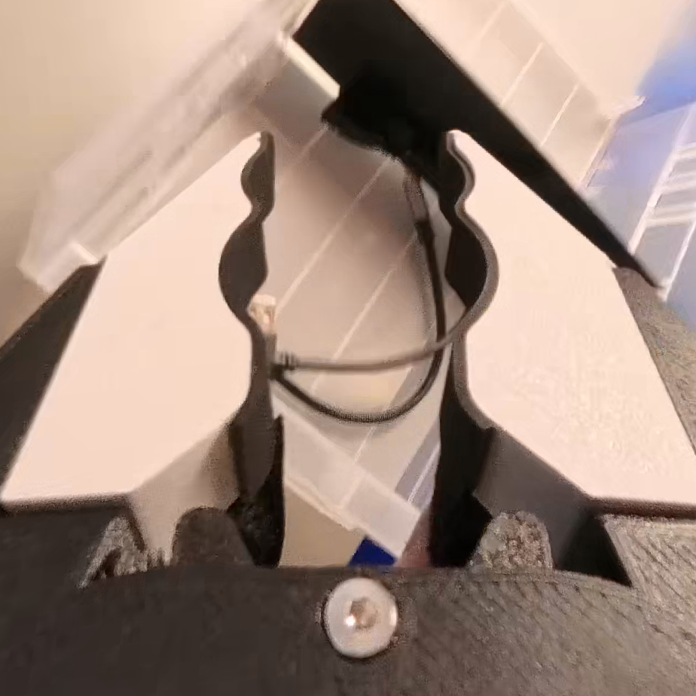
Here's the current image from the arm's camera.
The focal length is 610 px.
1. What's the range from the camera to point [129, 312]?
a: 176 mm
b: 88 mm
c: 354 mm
b
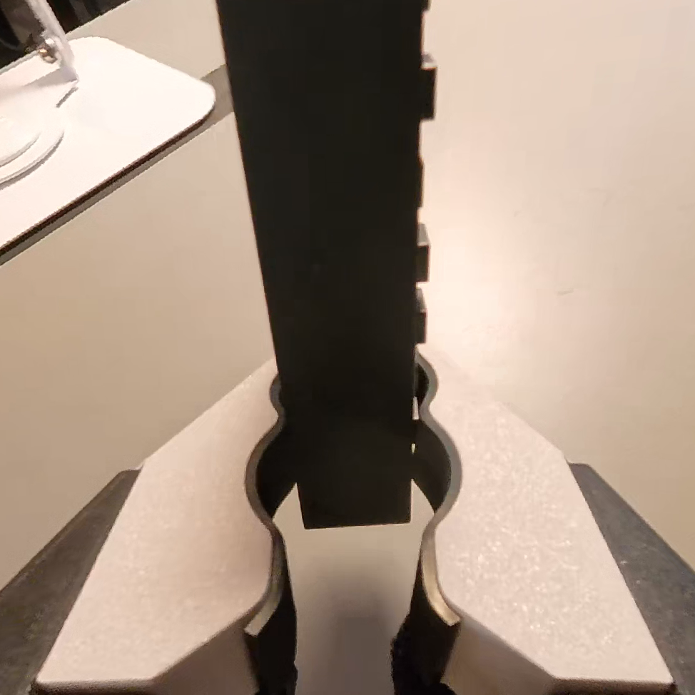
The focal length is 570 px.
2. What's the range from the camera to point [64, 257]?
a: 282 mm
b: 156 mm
a
